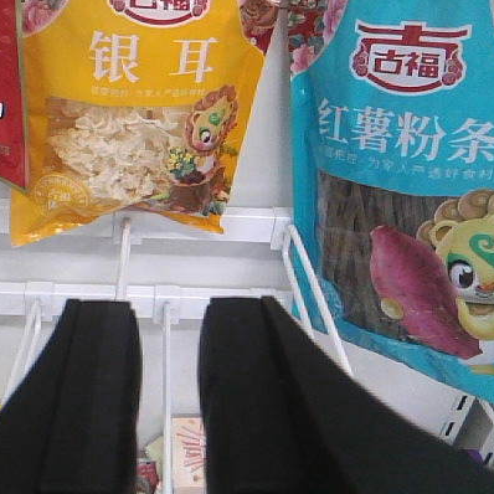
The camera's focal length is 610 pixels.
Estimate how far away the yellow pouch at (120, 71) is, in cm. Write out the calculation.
Actual span: about 16.8 cm
Edges: (25, 64), (256, 82)
Apparent span = sqrt((256 - 25)^2 + (82 - 64)^2) = 232 px
Depth = focal length * actual span / apparent span = 610 * 16.8 / 232 = 44.2 cm
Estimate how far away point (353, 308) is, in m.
0.51
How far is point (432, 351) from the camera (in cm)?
48.0
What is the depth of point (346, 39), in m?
0.43
